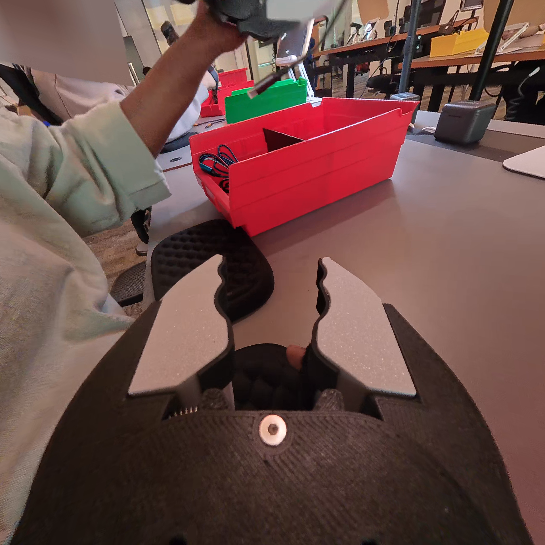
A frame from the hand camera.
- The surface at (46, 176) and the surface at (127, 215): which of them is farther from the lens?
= surface at (127, 215)
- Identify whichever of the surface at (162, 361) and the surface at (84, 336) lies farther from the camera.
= surface at (84, 336)
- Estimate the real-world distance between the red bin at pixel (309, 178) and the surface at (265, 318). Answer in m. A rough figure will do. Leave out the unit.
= 0.20
